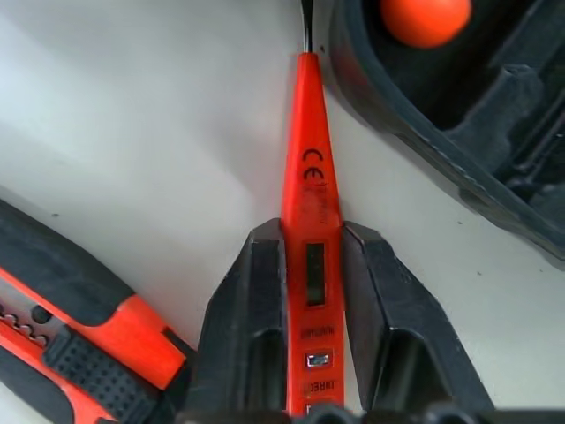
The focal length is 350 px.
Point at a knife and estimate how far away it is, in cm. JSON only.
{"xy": [79, 352], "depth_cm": 8.7}
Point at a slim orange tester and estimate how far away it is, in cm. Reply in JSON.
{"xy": [311, 221], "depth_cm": 9.0}
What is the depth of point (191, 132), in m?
0.093
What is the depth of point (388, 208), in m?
0.099
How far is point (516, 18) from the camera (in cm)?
8.6
